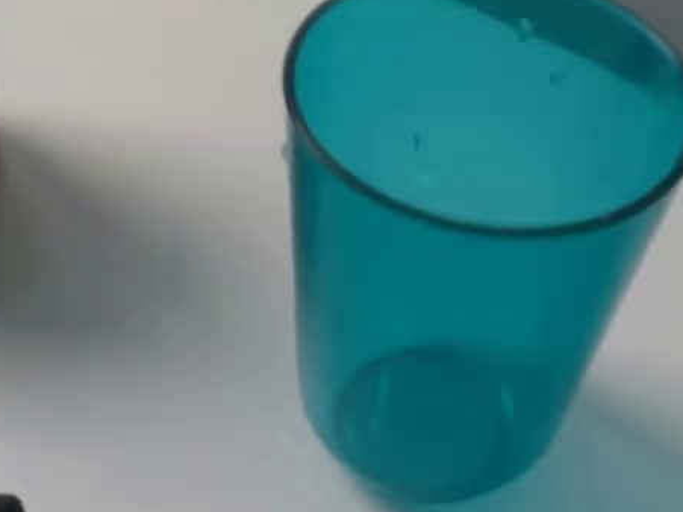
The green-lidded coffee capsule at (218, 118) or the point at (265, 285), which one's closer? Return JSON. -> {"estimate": null}
